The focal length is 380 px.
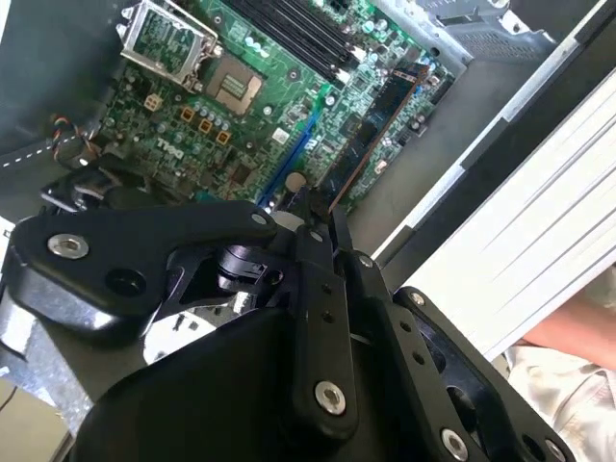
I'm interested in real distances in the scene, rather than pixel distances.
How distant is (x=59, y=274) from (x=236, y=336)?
0.110ft

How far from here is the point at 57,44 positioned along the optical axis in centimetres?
23.7

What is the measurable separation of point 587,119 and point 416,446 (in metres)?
0.42

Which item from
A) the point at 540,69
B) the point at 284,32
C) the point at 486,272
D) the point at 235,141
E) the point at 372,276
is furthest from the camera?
the point at 486,272

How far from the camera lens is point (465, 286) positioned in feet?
1.47

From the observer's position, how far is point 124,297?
0.218ft

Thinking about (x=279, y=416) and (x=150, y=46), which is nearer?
(x=279, y=416)

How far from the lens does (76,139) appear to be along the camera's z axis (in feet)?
1.05

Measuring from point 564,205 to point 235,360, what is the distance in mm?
443

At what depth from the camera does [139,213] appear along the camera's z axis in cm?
8.6

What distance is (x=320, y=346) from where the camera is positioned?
7.3 centimetres

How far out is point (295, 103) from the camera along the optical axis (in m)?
0.34

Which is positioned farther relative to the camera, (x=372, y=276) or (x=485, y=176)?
(x=485, y=176)

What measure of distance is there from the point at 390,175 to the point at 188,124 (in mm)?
193

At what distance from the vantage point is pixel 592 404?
55.2 centimetres

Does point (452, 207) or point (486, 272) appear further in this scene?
point (486, 272)

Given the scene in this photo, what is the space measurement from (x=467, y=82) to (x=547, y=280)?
27.5 centimetres

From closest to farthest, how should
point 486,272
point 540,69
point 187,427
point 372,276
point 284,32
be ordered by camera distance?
point 187,427, point 372,276, point 540,69, point 284,32, point 486,272

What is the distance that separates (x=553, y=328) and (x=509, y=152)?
0.49 meters

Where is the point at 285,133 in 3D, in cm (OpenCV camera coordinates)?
(-2.0, -9.0, 35.5)

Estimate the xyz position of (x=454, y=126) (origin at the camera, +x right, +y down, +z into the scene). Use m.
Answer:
(0.112, -0.078, 0.286)

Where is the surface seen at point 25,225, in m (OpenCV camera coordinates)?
(-0.051, -0.001, 0.068)

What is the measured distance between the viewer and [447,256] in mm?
428
